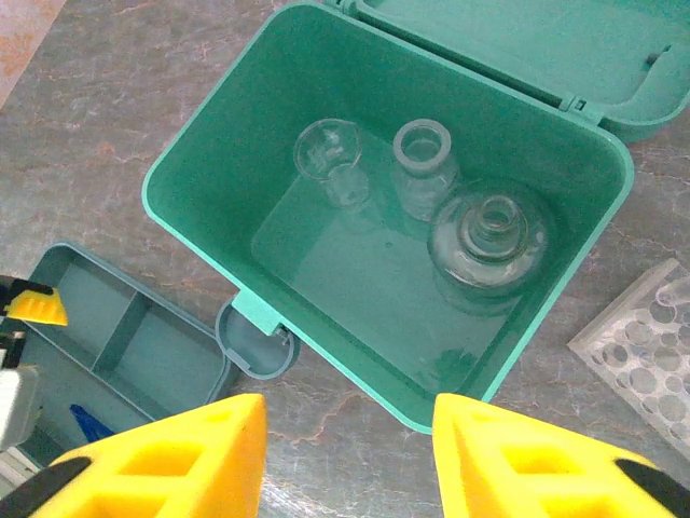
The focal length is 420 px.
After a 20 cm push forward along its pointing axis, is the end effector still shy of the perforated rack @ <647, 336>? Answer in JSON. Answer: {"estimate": false}
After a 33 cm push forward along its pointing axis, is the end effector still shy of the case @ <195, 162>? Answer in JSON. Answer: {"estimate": false}
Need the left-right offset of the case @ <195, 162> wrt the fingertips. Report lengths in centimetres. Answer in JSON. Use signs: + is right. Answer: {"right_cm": -9.5}
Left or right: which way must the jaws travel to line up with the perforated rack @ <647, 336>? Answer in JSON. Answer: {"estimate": "right"}
